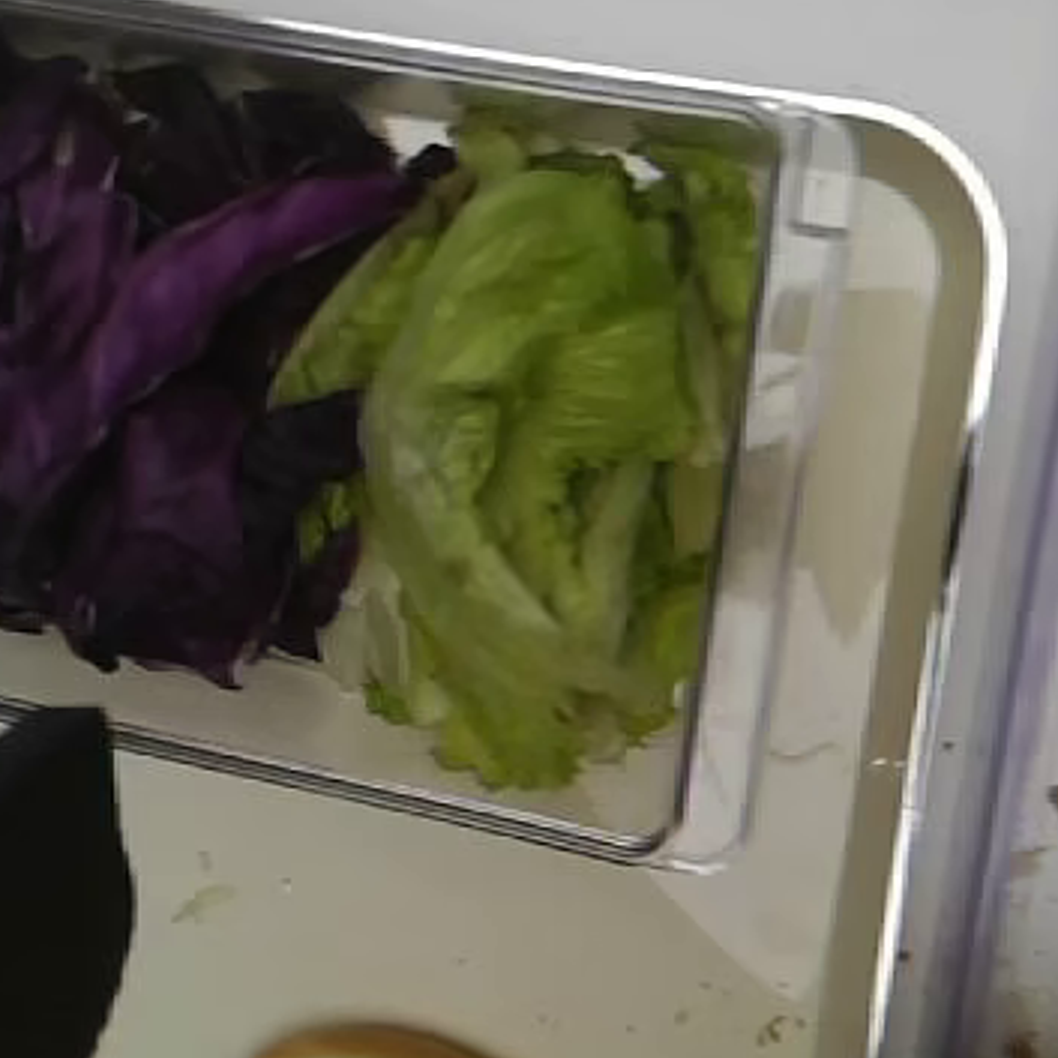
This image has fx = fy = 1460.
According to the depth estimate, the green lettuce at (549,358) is 26 cm from the camera.
